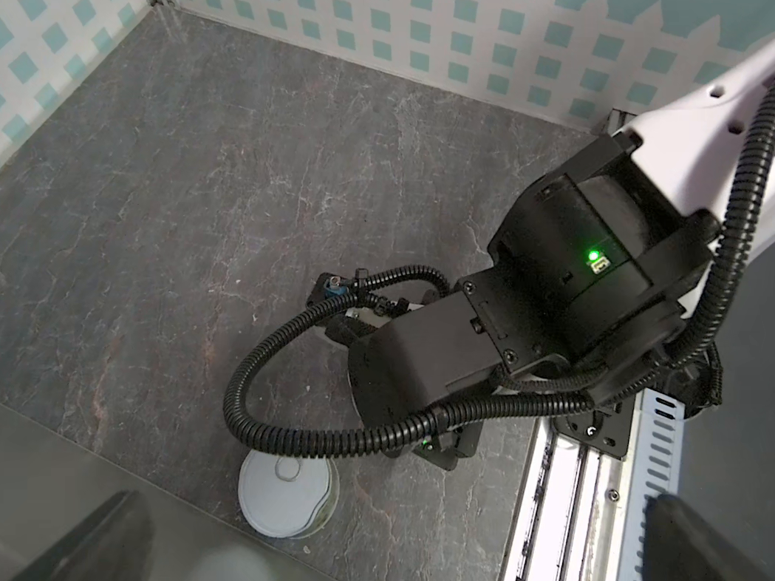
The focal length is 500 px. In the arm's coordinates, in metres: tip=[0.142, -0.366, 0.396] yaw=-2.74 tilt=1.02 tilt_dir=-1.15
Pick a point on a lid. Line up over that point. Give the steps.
Lid: at (281, 483)
Where the gripper would land: (395, 561)
Error right in the picture: about -0.091 m
Error up in the picture: about 0.050 m
Picture right, in the arm's axes = (cos(yaw), sin(yaw)) = (cos(-2.74), sin(-2.74)) = (-0.920, -0.391)
Picture up, in the arm's axes = (-sin(yaw), cos(yaw)) = (0.391, -0.920)
Move = error right * picture right + error up * picture up = -0.091 * (-0.920, -0.391) + 0.050 * (0.391, -0.920) = (0.103, -0.010) m
Goal = tip + move = (0.142, -0.366) + (0.103, -0.010) = (0.245, -0.376) m
Length of the move = sqrt(0.103^2 + (-0.010)^2) = 0.103 m
Already lined up (within 0.02 m)? 0.103 >= 0.02, so no
